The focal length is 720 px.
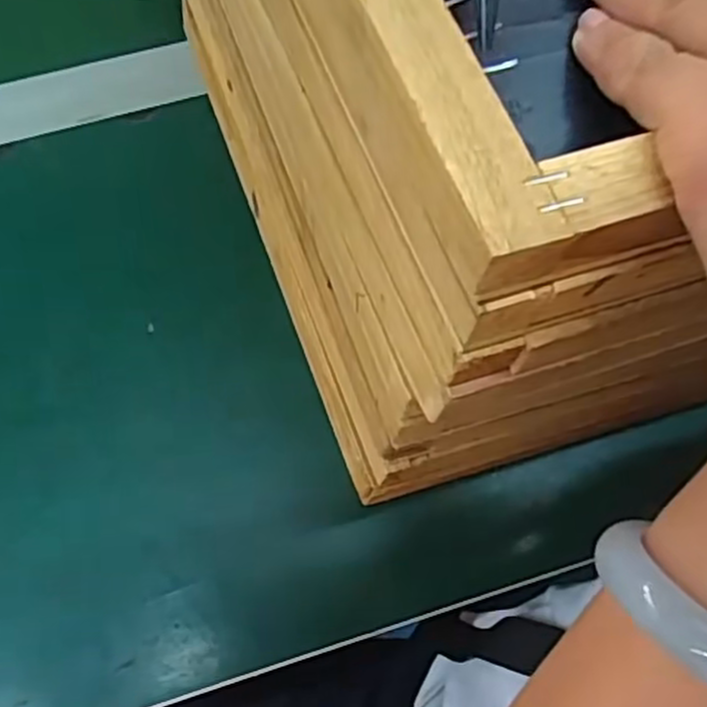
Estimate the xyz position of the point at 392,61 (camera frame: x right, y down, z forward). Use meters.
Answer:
(0.006, -0.064, 0.177)

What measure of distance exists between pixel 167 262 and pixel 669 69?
9.77 inches

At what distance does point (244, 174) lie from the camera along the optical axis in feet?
1.219

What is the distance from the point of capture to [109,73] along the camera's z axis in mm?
407

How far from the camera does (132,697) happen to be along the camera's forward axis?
26.5cm

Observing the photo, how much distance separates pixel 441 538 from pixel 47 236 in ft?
0.796

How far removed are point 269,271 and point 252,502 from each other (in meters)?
0.118

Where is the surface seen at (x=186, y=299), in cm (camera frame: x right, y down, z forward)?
(-8.6, -2.4, 35.5)

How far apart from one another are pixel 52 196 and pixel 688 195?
0.310 metres

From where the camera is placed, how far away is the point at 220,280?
362 mm

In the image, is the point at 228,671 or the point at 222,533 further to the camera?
the point at 222,533

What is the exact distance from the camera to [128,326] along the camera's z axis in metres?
0.344

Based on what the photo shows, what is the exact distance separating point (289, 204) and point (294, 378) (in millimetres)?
78

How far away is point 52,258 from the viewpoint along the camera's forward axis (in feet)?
1.162

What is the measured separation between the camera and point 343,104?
221 millimetres

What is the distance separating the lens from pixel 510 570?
0.312 meters

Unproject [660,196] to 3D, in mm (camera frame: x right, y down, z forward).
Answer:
(61, -31, 167)

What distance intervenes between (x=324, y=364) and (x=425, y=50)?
0.159m

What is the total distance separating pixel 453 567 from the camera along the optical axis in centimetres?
30.8
